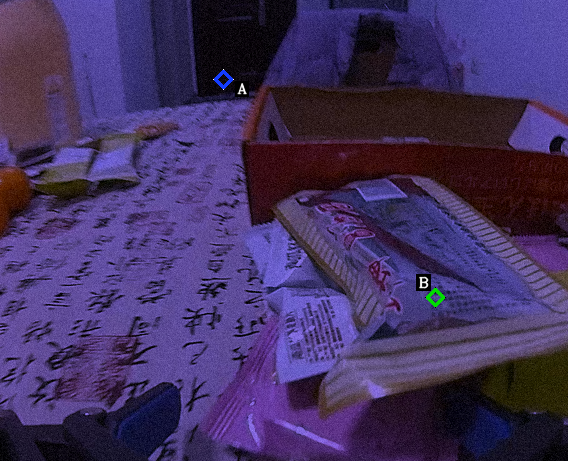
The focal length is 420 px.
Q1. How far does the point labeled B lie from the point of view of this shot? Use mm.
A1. 117 millimeters.

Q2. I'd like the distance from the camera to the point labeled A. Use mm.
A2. 4570 millimeters.

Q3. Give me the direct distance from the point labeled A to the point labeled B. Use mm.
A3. 4852 millimeters.

